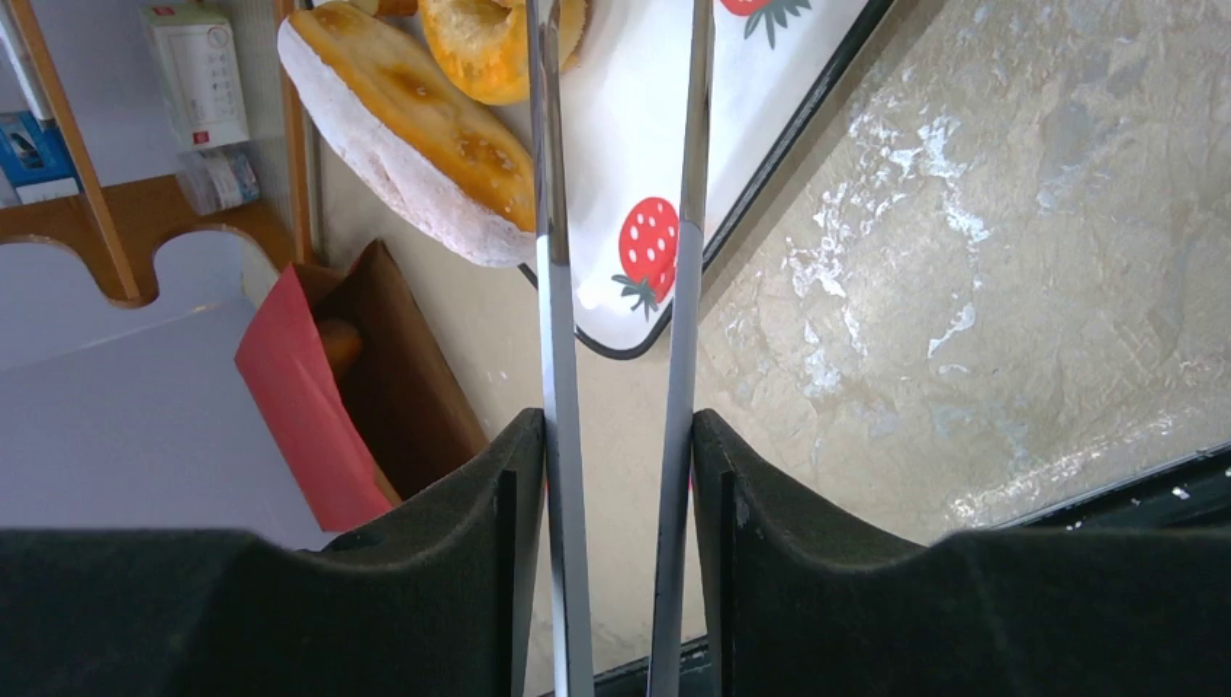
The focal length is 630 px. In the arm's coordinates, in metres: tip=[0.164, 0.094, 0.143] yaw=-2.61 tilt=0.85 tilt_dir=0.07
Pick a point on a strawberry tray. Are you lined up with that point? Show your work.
Strawberry tray: pixel (788, 42)
Spot straight below the gripper: (883, 264)
Offset right in the picture: about -0.046 m
Offset up in the picture: about 0.072 m
Picture right, in the arm's axes = (cos(yaw), sin(yaw)) = (cos(-2.61), sin(-2.61)) = (-0.862, -0.507)
Picture up, in the arm's axes = (-sin(yaw), cos(yaw)) = (0.507, -0.862)
Move = offset right * picture right + offset up * picture up = -0.046 * (-0.862, -0.507) + 0.072 * (0.507, -0.862) = (0.076, -0.039) m
New position = tip + move = (0.164, 0.094) + (0.076, -0.039) = (0.240, 0.055) m
Distance to move = sqrt(0.076^2 + (-0.039)^2) = 0.085 m
Lined up (within 0.02 m)? 0.085 >= 0.02, so no
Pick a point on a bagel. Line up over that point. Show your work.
Bagel: pixel (455, 32)
Spot straight below the gripper: (883, 264)
Offset right in the picture: about -0.193 m
Offset up in the picture: about 0.070 m
Picture right, in the arm's axes = (cos(yaw), sin(yaw)) = (cos(-2.61), sin(-2.61)) = (-0.862, -0.507)
Picture up, in the arm's axes = (-sin(yaw), cos(yaw)) = (0.507, -0.862)
Move = offset right * picture right + offset up * picture up = -0.193 * (-0.862, -0.507) + 0.070 * (0.507, -0.862) = (0.202, 0.038) m
New position = tip + move = (0.164, 0.094) + (0.202, 0.038) = (0.366, 0.132) m
Distance to move = sqrt(0.202^2 + 0.038^2) = 0.206 m
Lined up to begin with (within 0.02 m)? 0.206 >= 0.02, so no
